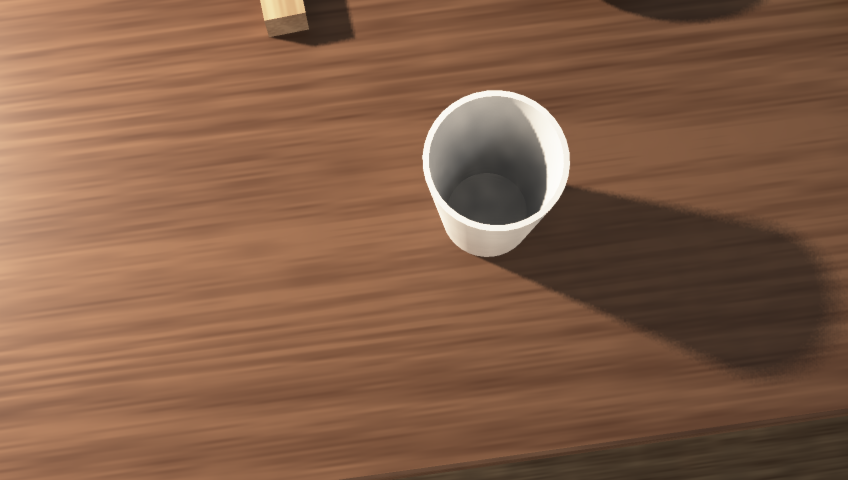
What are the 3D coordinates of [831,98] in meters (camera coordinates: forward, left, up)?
(0.784, -0.234, 0.081)

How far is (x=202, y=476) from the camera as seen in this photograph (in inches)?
28.83

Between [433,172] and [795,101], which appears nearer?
[433,172]

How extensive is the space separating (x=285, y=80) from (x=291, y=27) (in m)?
0.031

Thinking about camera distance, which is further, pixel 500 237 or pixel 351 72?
pixel 351 72

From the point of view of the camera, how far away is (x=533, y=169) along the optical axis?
2.392 ft

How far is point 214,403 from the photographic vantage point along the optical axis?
74.2 cm

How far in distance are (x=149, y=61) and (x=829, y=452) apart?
2.795 feet

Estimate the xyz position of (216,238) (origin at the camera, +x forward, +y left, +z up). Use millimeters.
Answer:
(763, 116, 1)

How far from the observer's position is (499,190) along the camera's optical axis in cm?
76.6

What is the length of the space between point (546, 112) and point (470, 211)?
106 millimetres

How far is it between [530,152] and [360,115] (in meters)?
0.114

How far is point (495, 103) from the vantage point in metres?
0.685

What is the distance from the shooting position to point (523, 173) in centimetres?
74.6

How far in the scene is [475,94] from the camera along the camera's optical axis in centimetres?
67.7

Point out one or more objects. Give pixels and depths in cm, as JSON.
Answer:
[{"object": "cup", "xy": [494, 169], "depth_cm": 76.3}]

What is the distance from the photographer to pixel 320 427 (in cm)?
73.8

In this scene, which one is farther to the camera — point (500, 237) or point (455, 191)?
point (455, 191)
